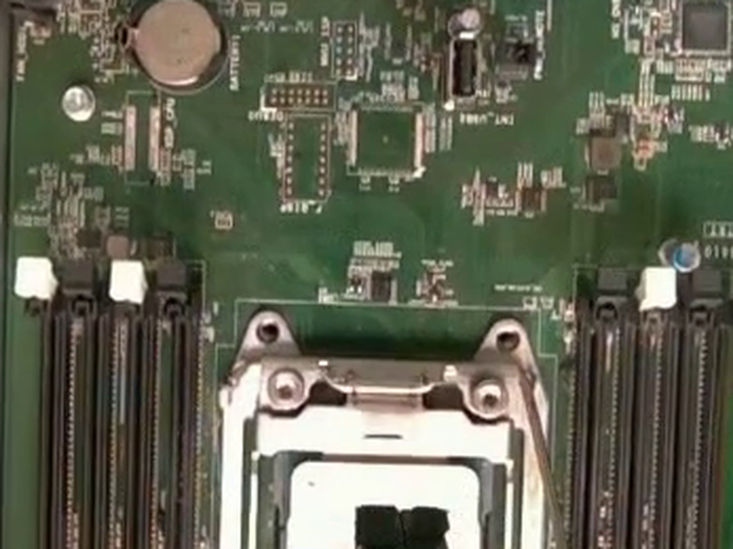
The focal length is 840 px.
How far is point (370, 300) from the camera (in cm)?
19.7
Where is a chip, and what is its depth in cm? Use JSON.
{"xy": [706, 34], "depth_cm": 19.5}
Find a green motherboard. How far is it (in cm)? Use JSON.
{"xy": [400, 140], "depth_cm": 19.6}
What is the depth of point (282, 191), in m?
0.197
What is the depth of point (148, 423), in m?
0.195
